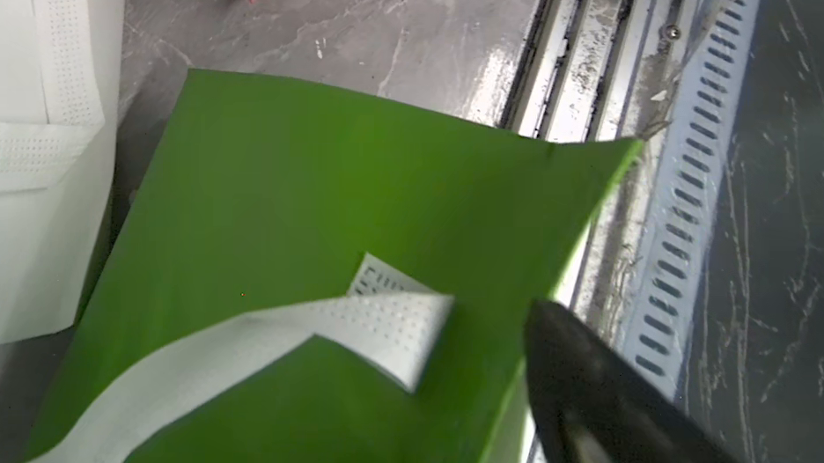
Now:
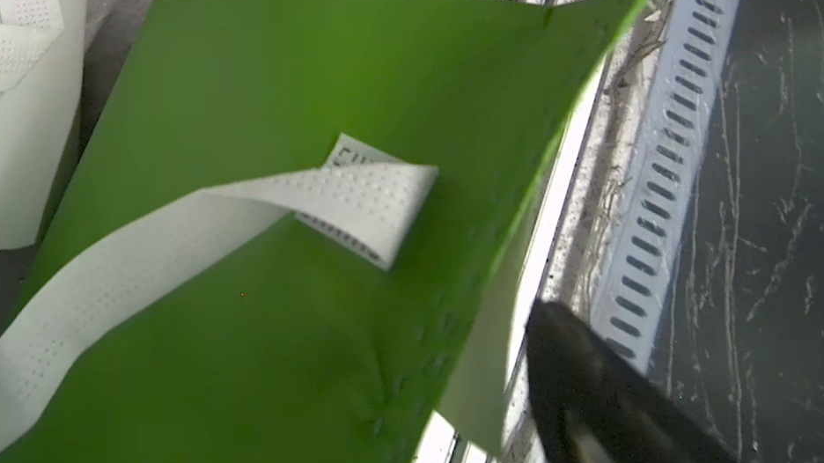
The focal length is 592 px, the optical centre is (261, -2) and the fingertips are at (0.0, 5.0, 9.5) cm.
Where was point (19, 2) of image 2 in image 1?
[65, 100]
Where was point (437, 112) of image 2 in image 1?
[452, 236]
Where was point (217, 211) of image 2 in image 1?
[257, 332]
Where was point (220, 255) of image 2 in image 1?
[260, 366]
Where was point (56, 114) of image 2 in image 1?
[93, 195]
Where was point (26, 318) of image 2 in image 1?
[83, 423]
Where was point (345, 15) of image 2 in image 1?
[362, 129]
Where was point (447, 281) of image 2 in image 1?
[464, 410]
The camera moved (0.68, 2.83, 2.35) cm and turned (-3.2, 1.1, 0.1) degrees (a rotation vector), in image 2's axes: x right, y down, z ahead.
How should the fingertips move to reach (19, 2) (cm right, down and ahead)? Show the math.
In image 1: (65, 100)
Lens distortion: small, but non-square pixels can throw off triangulation
Depth by eye ≈ 25.8 cm
Right of the camera = (x − centre x) × depth / focal length = (19 − 261) × 25.8 / 592 = -10.5 cm
Down from the camera = (y − centre y) × depth / focal length = (2 − (-2)) × 25.8 / 592 = 0.2 cm
Offset = (right, down, depth) − fingertips = (-10.5, 0.2, 25.8) − (0.0, 5.0, 9.5) = (-10.5, -4.8, 16.3) cm
Between the fingers? no
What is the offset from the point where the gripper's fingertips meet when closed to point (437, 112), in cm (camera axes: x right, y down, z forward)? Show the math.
In image 1: (452, 236)
Lens distortion: small, but non-square pixels can throw off triangulation
Depth by eye ≈ 14.8 cm
Right of the camera = (x − centre x) × depth / focal length = (437 − 261) × 14.8 / 592 = 4.4 cm
Down from the camera = (y − centre y) × depth / focal length = (112 − (-2)) × 14.8 / 592 = 2.9 cm
Offset = (right, down, depth) − fingertips = (4.4, 2.9, 14.8) − (0.0, 5.0, 9.5) = (4.4, -2.1, 5.3) cm
Between the fingers? no
